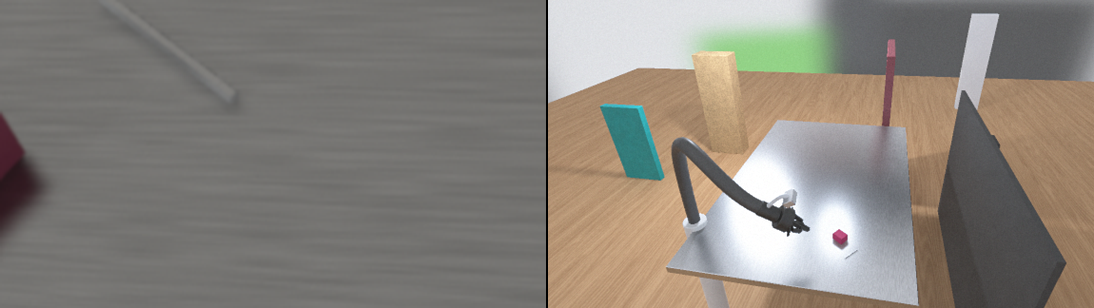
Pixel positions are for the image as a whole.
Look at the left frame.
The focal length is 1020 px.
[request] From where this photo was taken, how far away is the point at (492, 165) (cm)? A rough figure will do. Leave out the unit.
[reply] 29
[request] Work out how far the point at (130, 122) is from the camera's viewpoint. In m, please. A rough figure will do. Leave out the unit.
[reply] 0.31
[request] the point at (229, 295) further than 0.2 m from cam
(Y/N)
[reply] Y
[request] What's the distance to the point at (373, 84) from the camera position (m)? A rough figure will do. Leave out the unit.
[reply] 0.31
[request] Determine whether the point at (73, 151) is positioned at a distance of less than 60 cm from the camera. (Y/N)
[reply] Y
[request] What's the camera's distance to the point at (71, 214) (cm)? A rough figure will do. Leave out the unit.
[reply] 30
